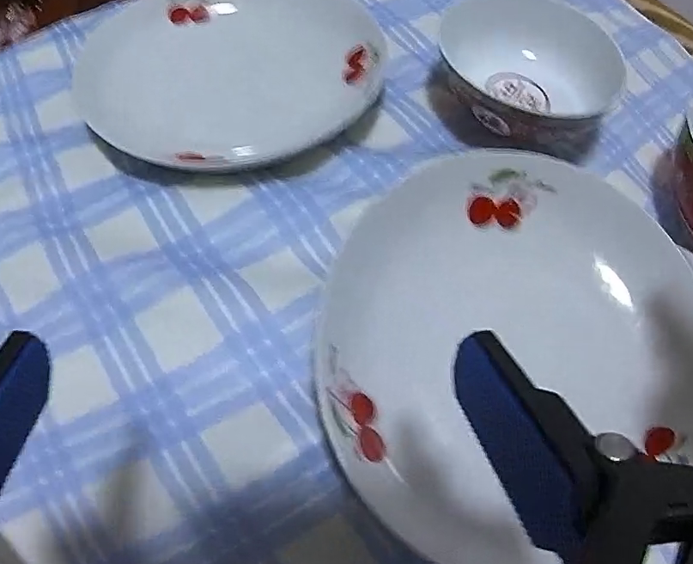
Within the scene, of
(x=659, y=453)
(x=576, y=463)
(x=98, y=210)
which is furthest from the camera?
(x=98, y=210)

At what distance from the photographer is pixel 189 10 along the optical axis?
32.1 cm

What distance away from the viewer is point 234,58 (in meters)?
0.31

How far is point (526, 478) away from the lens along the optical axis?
8.6 cm

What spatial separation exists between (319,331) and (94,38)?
23.6 cm

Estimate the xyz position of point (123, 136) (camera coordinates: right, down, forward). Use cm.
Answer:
(-11.6, -7.5, 25.2)

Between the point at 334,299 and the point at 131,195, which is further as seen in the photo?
the point at 131,195

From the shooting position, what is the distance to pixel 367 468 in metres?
0.18

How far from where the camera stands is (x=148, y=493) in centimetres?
18.1

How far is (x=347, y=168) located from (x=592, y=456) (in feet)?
0.68

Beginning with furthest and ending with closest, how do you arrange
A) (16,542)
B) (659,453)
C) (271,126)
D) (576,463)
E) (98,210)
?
(271,126) > (98,210) > (659,453) > (16,542) > (576,463)

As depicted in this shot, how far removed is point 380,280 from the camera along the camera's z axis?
229mm

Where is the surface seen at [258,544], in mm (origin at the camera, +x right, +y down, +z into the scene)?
(-28, 99, 179)

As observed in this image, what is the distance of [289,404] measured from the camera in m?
0.21

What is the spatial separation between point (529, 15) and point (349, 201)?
0.18 m

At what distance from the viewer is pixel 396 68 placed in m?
0.31

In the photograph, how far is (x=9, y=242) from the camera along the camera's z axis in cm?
21.8

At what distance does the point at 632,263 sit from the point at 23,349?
258 millimetres

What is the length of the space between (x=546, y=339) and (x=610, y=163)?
0.13 m

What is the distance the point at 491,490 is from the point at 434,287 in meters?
0.09

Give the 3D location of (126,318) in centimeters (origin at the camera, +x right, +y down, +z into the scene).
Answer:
(-9.2, 1.8, 21.1)

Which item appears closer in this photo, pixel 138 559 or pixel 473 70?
pixel 138 559
